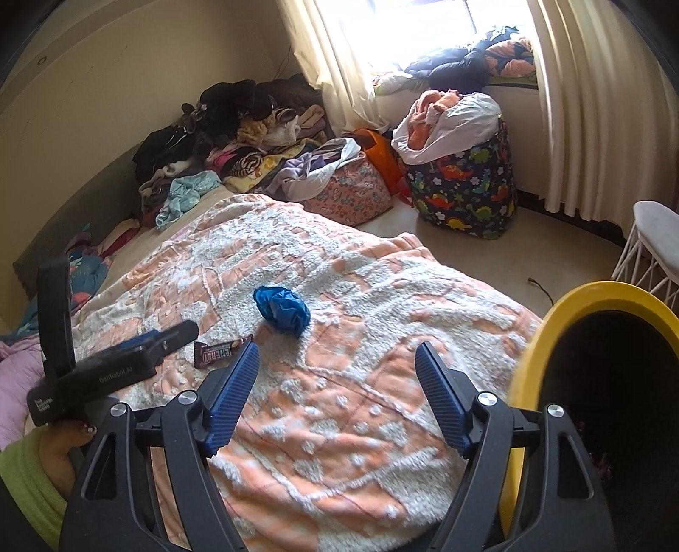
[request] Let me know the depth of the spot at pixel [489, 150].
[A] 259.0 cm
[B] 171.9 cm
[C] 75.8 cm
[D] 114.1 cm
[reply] C
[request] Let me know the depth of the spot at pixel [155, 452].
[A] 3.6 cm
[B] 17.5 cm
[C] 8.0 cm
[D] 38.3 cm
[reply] B
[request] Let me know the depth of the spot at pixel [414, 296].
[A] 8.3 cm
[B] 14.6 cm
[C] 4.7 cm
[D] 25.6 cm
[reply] D
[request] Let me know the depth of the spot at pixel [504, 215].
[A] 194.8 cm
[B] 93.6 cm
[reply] B
